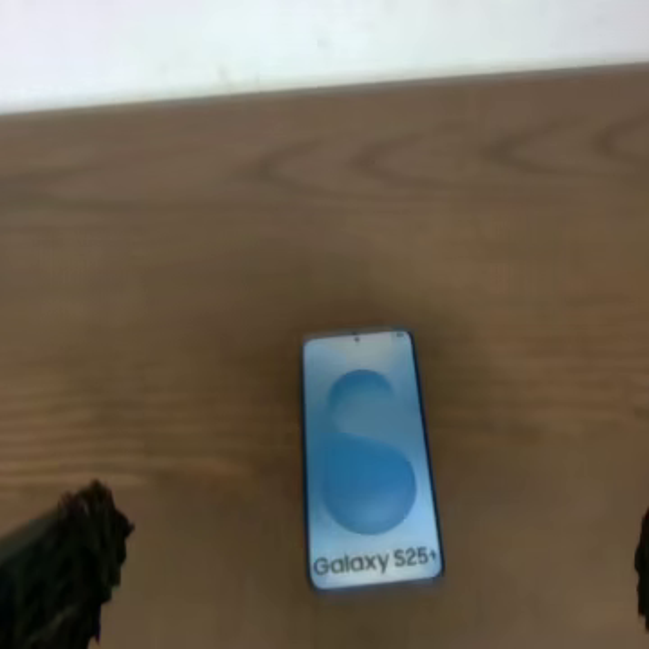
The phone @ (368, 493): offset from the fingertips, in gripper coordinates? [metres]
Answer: Left by 0.006 m, down by 0.163 m, forward by 0.189 m.
